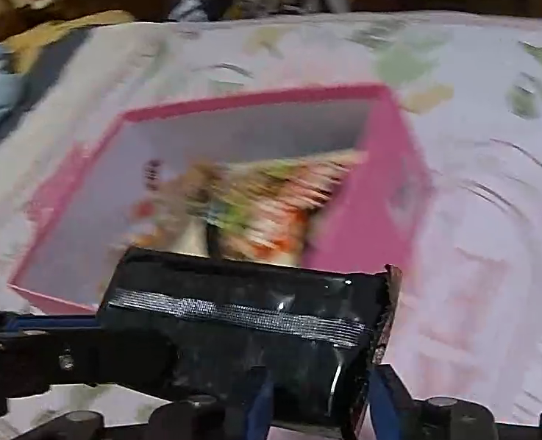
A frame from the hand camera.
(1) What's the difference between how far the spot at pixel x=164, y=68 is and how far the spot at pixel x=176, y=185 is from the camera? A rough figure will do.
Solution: roughly 35 cm
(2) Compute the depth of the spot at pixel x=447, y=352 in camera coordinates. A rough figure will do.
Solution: roughly 34 cm
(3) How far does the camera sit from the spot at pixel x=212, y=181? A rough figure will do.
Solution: roughly 45 cm
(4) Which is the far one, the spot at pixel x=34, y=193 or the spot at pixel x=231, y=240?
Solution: the spot at pixel x=34, y=193
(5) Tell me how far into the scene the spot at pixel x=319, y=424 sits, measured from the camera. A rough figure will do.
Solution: roughly 15 cm
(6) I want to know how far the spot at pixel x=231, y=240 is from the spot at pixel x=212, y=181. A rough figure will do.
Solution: roughly 10 cm
